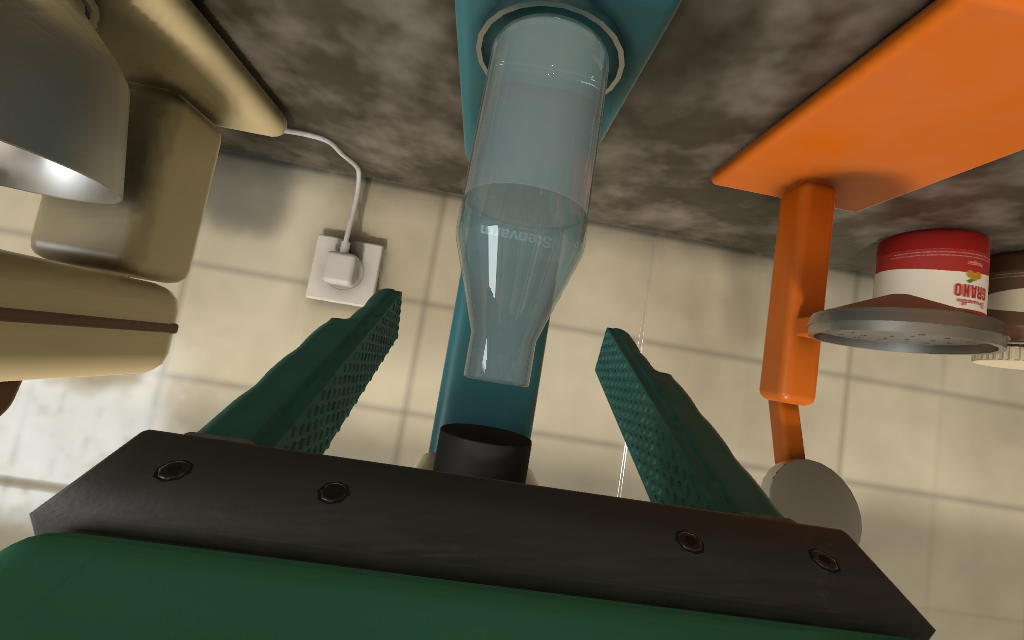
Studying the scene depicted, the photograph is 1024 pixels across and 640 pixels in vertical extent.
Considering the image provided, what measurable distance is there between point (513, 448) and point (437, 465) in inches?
1.66

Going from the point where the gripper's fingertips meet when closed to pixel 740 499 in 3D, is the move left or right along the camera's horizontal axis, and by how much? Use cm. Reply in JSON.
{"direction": "right", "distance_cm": 5.9}

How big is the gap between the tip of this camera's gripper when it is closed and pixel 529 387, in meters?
0.102

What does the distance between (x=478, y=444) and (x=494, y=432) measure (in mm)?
33

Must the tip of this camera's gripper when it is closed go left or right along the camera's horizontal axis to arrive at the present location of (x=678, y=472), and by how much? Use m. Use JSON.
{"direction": "right", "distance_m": 0.051}

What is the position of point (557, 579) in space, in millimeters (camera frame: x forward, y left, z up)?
(60, -6, -36)

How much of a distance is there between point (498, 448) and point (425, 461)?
6.5cm

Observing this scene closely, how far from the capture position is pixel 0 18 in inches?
8.15

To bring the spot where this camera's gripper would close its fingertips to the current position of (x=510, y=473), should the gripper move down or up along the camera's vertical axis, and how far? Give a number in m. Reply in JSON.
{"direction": "down", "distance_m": 0.073}

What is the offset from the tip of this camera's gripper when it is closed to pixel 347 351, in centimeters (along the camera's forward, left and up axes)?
(-7.3, 4.7, -0.4)

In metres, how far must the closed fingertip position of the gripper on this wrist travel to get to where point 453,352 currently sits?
0.099

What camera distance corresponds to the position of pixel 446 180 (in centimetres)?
53.7

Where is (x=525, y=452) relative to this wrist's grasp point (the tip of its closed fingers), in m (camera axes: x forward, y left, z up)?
(0.019, -0.012, -0.064)

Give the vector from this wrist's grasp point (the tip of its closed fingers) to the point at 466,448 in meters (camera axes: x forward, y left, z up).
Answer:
(0.008, 0.018, -0.059)

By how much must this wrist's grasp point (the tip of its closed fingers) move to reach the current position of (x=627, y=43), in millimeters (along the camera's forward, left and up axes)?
(35, -70, 163)

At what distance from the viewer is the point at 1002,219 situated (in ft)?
1.334

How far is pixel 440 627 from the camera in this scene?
0.050 meters

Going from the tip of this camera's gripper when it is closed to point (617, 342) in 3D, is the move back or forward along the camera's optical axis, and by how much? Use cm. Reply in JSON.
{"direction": "back", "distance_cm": 1.9}

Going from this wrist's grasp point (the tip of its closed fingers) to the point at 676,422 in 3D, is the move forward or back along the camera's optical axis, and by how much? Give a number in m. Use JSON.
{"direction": "back", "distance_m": 0.078}

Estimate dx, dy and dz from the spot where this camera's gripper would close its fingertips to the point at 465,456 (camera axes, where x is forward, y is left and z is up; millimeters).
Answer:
(8, 19, -63)
